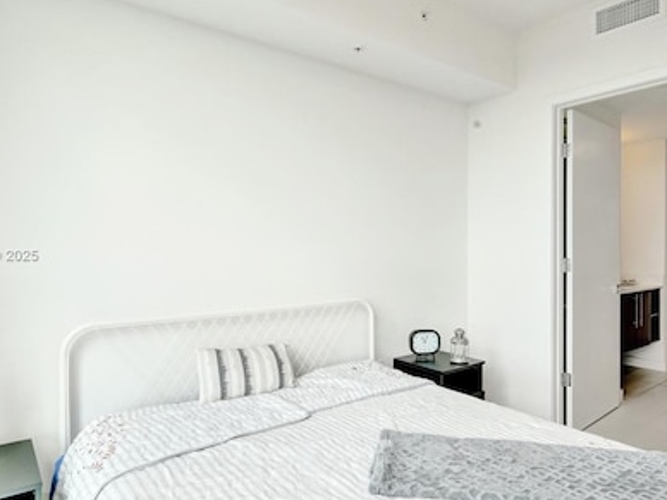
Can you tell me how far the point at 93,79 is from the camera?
214 centimetres

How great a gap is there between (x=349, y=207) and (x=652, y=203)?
155 inches

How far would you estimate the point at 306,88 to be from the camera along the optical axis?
276 cm

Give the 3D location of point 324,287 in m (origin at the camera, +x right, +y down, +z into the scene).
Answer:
(-0.05, 0.22, 2.83)

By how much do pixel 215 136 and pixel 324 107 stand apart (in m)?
0.71

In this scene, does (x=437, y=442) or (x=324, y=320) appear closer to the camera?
(x=437, y=442)

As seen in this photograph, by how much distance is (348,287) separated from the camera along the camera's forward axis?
2931 millimetres

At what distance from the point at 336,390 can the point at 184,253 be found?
982 mm

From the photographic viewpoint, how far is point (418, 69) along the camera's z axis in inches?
114

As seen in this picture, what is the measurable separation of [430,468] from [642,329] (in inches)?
169

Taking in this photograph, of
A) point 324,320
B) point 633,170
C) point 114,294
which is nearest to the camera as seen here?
point 114,294

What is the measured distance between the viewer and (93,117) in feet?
7.01

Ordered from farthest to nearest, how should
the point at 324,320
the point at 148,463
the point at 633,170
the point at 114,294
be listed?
the point at 633,170
the point at 324,320
the point at 114,294
the point at 148,463

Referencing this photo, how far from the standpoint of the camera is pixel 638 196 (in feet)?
16.8

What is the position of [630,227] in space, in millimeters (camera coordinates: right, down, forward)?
(3368, -253, 5235)

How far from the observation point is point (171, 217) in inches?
91.7

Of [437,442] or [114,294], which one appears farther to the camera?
[114,294]

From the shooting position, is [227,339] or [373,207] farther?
[373,207]

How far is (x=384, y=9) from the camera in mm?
2537

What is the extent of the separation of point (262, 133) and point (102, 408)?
4.95 feet

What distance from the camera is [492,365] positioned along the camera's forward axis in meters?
3.45

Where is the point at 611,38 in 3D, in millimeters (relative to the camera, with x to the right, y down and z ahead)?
(1641, -1246, 2747)

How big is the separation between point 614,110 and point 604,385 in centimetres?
216
